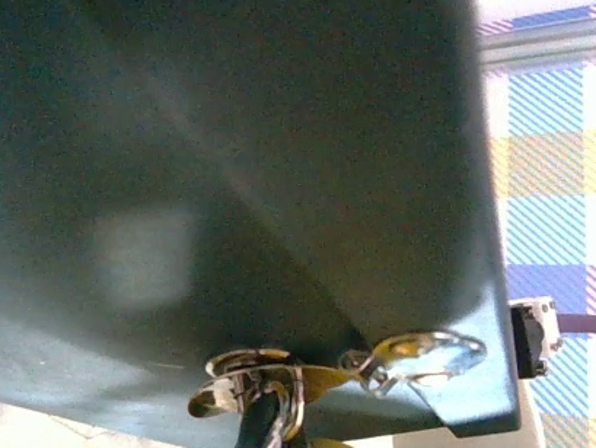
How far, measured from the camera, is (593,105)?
0.766 m

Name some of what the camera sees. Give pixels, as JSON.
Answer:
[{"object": "padlock", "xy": [258, 425]}]

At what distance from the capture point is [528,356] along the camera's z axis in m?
0.180

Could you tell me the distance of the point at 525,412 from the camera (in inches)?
7.43

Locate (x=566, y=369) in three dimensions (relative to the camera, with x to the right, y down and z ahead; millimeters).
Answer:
(308, 168, 670)

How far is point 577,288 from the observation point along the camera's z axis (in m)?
0.697

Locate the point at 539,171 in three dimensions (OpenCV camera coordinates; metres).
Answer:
(0.308, -0.066, 0.762)

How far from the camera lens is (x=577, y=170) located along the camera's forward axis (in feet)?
2.447

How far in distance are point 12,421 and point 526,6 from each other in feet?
2.519

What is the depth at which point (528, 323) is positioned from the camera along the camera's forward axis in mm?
182

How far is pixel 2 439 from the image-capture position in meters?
0.118

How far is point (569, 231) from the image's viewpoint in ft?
2.374
